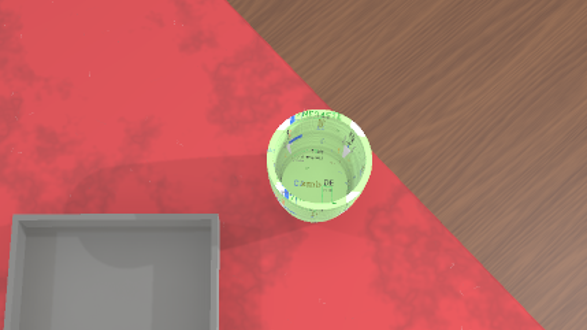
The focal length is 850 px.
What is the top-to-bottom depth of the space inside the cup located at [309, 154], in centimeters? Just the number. 6.3
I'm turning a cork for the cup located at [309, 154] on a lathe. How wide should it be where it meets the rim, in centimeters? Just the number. 6.3
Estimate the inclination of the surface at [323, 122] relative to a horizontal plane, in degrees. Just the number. 87
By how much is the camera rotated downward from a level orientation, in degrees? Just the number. 72
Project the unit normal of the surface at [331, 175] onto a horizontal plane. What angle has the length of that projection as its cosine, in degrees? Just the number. 90
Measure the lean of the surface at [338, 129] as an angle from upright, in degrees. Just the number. 3
